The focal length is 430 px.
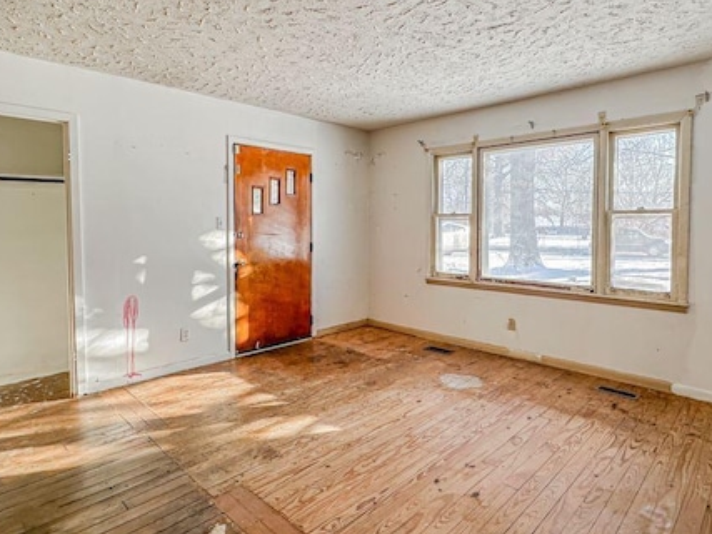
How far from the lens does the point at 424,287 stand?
5083 millimetres

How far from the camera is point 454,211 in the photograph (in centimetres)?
478

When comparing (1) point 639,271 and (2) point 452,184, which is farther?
(2) point 452,184

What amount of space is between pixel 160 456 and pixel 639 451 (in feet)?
9.27

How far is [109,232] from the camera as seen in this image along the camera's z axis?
11.8ft

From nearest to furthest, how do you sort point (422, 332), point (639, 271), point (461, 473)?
point (461, 473) < point (639, 271) < point (422, 332)

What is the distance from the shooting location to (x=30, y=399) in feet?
11.6

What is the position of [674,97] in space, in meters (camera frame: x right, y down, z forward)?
(2.51, -1.33, 3.15)

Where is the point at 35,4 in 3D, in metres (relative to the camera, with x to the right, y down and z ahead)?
(-1.73, -1.44, 2.32)

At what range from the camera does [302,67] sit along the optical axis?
127 inches

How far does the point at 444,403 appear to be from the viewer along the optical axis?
3290 millimetres

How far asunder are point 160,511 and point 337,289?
344cm

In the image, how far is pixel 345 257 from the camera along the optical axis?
5.46 meters

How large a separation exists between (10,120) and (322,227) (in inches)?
122

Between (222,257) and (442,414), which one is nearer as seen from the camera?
(442,414)

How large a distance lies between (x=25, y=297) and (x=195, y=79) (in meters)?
2.57

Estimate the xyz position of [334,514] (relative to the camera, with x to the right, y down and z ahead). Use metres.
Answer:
(-0.09, 1.14, 2.08)

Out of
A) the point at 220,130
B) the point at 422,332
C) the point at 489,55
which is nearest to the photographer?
the point at 489,55

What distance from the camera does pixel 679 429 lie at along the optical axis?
2.78 meters

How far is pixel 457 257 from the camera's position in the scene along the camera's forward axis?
15.8ft

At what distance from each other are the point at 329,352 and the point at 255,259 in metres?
1.25

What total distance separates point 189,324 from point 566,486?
3308 millimetres

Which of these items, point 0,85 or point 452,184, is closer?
point 0,85
